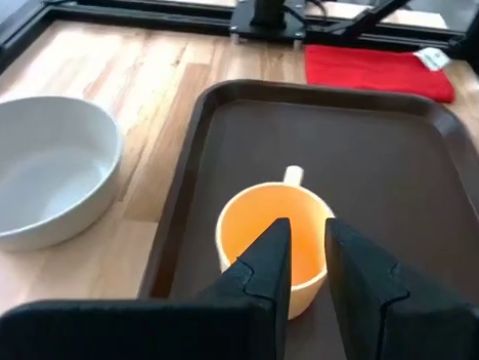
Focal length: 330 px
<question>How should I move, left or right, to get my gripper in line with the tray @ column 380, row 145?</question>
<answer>Right.</answer>
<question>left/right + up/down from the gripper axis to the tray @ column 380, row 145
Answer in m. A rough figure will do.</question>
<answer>Right by 0.12 m, then down by 0.05 m.</answer>
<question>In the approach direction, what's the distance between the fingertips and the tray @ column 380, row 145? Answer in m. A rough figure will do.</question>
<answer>0.33 m.</answer>
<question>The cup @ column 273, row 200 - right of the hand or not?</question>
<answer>No.</answer>
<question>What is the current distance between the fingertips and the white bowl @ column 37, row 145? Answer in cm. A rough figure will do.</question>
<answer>38 cm.</answer>
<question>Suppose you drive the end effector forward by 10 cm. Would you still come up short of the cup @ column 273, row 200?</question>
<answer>Yes.</answer>
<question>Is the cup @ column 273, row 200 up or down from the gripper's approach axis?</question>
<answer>Down.</answer>
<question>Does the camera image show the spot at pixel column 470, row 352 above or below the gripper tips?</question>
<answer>Below.</answer>
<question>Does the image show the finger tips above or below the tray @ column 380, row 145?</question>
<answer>Below.</answer>
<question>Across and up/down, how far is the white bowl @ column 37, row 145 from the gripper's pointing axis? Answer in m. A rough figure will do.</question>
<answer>Left by 0.28 m, then down by 0.03 m.</answer>
